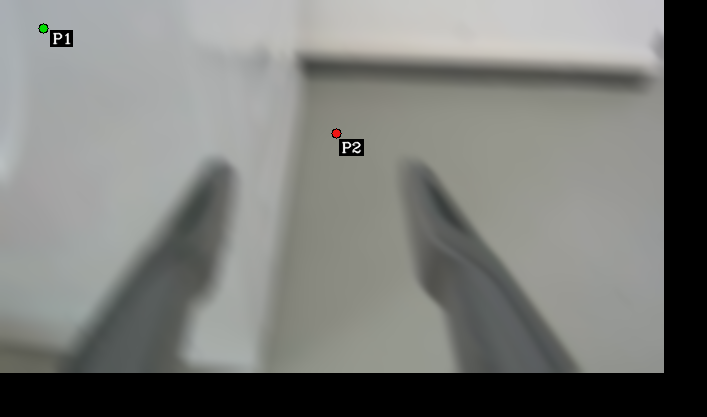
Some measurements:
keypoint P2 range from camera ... 0.756m
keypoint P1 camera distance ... 0.164m
